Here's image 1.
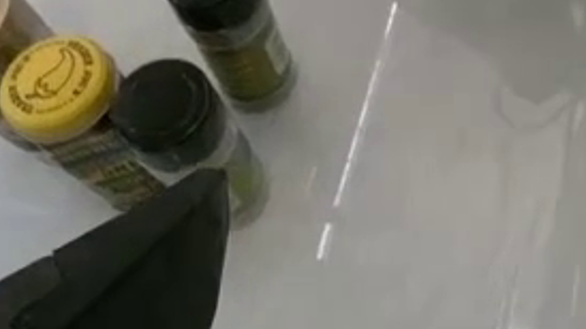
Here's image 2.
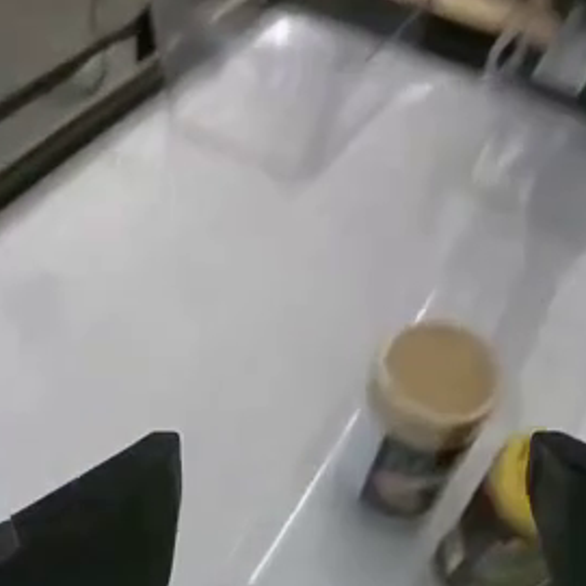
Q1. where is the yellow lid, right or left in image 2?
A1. Right.

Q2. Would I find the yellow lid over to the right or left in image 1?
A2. Left.

